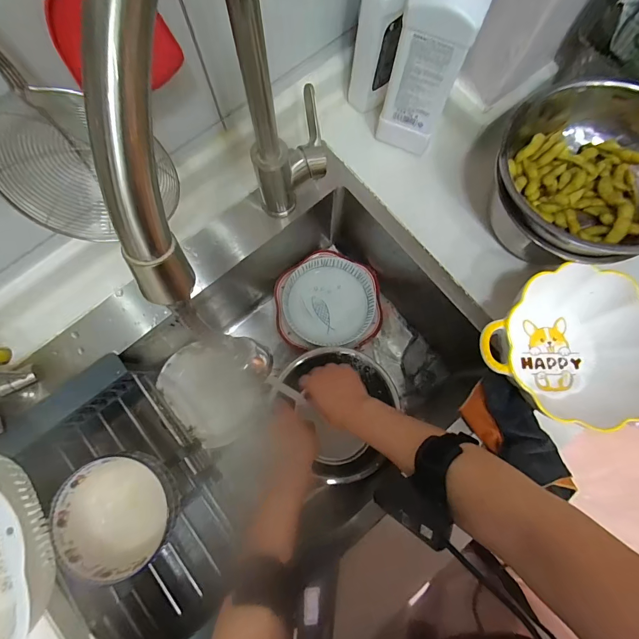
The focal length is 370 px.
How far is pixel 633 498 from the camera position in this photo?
1.280m

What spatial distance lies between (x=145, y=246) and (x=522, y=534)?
1.082ft

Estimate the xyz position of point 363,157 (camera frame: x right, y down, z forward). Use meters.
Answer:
(0.068, -0.252, 0.567)

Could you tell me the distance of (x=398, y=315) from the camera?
0.686m

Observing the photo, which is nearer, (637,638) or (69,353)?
(637,638)

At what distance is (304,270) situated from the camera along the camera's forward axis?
0.648 meters

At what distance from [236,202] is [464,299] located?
35.5 cm

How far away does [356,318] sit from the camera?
2.110 feet

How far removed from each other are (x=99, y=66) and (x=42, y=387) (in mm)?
489

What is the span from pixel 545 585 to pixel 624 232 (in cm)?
38.2

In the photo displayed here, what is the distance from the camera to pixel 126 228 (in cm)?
16.8

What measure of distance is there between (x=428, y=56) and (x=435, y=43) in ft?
0.050

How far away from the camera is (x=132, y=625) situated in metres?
0.475

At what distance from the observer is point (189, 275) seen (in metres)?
0.211

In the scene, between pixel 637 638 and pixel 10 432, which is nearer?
pixel 637 638

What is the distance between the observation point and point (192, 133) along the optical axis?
0.455 metres

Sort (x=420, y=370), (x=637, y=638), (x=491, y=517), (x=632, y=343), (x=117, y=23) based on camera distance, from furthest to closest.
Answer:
(x=420, y=370) > (x=632, y=343) > (x=491, y=517) > (x=637, y=638) > (x=117, y=23)

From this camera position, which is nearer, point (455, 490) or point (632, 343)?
point (455, 490)

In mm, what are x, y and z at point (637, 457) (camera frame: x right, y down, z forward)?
(1102, 478, 1270)

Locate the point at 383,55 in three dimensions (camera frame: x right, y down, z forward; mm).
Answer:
(80, -332, 460)

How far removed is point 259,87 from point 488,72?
1.055 ft

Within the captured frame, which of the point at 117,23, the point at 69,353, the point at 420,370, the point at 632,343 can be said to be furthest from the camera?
the point at 420,370

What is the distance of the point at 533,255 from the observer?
49.6 centimetres
